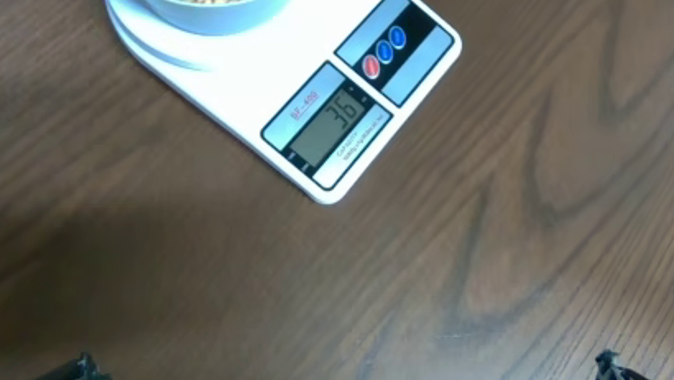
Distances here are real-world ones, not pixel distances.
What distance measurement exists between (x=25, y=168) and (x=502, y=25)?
33.3cm

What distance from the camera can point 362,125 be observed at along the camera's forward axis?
337 millimetres

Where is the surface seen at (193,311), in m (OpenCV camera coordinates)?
(-0.083, 0.071, 0.310)

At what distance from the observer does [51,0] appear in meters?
0.364

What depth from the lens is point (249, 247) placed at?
1.063 ft

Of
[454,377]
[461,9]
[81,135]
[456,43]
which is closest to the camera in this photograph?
[454,377]

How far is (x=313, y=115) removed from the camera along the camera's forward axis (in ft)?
1.091

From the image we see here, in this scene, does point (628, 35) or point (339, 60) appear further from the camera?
point (628, 35)

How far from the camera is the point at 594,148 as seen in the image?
1.198ft

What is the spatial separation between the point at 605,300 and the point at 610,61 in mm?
177

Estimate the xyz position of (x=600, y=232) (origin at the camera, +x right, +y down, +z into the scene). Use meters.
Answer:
(0.175, 0.028, 0.347)

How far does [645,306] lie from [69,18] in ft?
1.382

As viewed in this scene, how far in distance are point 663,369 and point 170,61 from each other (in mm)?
361

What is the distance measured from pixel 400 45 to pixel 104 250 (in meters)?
0.225

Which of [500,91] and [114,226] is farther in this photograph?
[500,91]

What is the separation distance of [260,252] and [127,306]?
81 mm

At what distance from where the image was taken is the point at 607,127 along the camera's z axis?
0.371 meters

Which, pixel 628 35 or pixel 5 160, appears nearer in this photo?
pixel 5 160

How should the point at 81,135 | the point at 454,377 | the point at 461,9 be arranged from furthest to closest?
1. the point at 461,9
2. the point at 81,135
3. the point at 454,377

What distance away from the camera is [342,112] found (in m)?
0.337

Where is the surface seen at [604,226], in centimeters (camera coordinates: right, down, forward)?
(17.8, 2.4, 34.8)

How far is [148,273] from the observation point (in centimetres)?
31.4

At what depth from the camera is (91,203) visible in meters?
0.324
